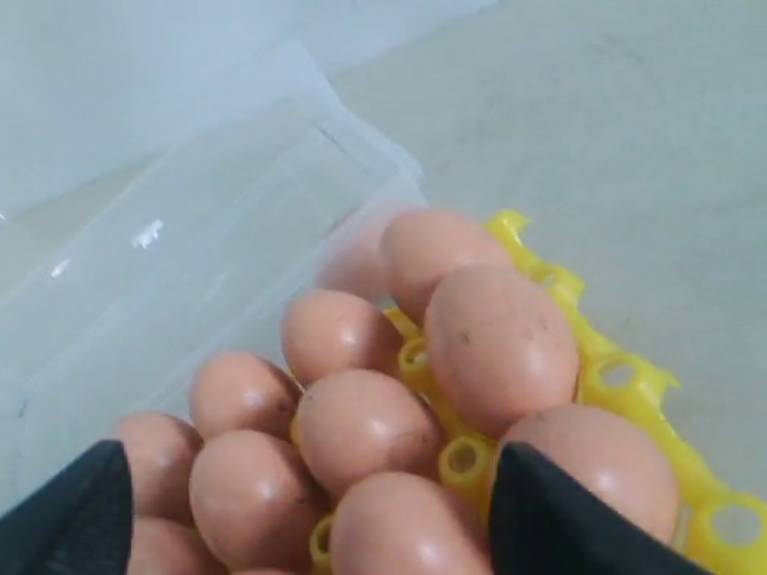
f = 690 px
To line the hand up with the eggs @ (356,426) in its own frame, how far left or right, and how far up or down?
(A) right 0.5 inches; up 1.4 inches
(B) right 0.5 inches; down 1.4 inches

(B) right 0.5 inches; down 1.4 inches

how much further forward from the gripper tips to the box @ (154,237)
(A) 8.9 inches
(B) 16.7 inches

(B) 16.7 inches

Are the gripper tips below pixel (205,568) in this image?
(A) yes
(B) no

(B) no

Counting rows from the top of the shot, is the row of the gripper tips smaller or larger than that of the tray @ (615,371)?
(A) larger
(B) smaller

(A) larger

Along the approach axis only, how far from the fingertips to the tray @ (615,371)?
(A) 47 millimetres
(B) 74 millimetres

(B) 74 millimetres

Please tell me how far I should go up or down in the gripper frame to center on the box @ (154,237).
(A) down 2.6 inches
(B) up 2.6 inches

(A) down 2.6 inches

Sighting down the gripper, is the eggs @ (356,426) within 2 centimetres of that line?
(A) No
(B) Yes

(A) No

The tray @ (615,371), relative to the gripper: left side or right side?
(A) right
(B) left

(A) right

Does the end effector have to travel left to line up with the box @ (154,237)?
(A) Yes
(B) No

(A) Yes

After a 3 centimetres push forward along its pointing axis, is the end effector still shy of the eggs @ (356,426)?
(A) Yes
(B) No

(A) Yes

